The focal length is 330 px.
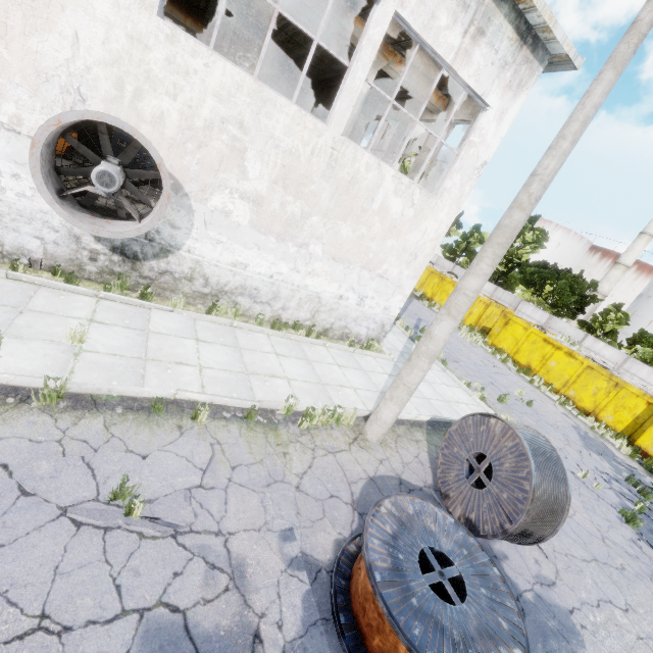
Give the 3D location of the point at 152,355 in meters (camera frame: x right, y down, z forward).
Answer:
(-3.34, 0.56, 6.28)

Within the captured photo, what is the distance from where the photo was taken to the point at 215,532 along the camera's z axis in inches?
157

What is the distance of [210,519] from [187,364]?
3217 mm

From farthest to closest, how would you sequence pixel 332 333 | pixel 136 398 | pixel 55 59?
pixel 332 333 > pixel 55 59 > pixel 136 398

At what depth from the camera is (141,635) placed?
9.63 ft

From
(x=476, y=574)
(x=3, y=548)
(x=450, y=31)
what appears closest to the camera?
(x=3, y=548)

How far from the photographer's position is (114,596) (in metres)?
3.08

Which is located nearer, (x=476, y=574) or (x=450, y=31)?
(x=476, y=574)

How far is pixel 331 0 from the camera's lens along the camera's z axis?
22.0 feet

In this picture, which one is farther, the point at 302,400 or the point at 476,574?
the point at 302,400

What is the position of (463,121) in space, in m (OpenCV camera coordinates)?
(4.54, -6.76, 10.80)

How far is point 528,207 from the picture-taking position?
5.31m

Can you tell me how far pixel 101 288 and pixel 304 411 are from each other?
5470mm

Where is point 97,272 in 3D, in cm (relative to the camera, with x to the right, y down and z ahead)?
(-525, -123, 749)

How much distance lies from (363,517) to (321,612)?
1.59 metres

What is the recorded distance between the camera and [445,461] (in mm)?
6613

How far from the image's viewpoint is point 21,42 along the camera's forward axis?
537cm

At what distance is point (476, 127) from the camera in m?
9.34

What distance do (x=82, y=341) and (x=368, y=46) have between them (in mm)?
8406

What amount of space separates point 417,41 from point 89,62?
6.93 m

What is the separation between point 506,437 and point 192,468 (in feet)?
16.6

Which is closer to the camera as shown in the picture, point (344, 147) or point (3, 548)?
point (3, 548)

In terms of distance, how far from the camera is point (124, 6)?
5590 millimetres
